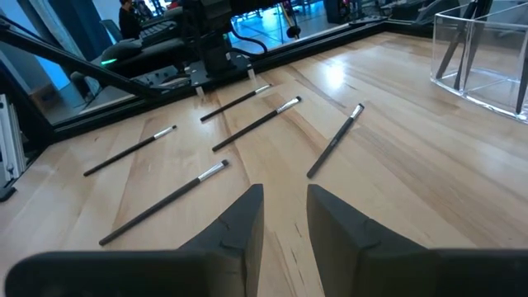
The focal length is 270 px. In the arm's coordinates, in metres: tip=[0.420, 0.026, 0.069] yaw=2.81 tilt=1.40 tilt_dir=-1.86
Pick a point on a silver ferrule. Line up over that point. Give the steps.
Silver ferrule: at (294, 101)
Spot straight below the gripper: below the picture
Error right in the picture ≈ 0.018 m
Error up in the picture ≈ 0.280 m
Picture right, in the arm's axes = (cos(yaw), sin(yaw)) = (cos(2.81), sin(2.81)) = (-0.946, 0.326)
Picture up, in the arm's axes = (-sin(yaw), cos(yaw)) = (-0.326, -0.946)
Move = error right · picture right + error up · picture up = 0.018 · (-0.946, 0.326) + 0.280 · (-0.326, -0.946) = (-0.108, -0.259) m
Goal = tip + move = (0.420, 0.026) + (-0.108, -0.259) = (0.312, -0.233) m
Length of the move = √((-0.108)² + (-0.259)²) = 0.281 m
Lined up before moving (within 0.02 m)? 0.281 ≥ 0.02, so no
